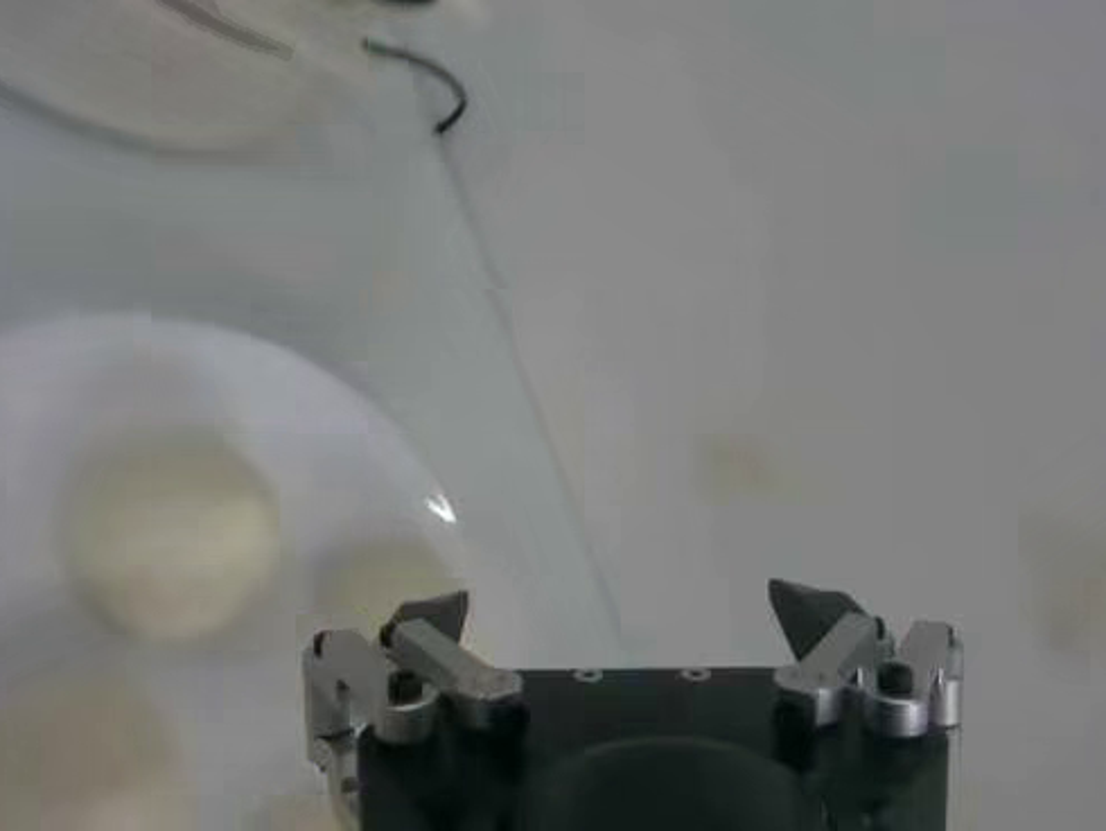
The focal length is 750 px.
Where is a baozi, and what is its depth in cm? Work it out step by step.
Pixel: (168, 540)
Edges: (97, 461), (244, 608)
Span in pixels = √((244 − 97)² + (608 − 461)²) = 208 px
Actual span ≈ 8.3 cm
Distance from the camera = focal length × actual span / span in pixels = 750 × 8.3 / 208 = 29.9 cm
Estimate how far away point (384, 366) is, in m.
0.478
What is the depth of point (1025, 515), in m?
0.480
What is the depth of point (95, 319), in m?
0.320
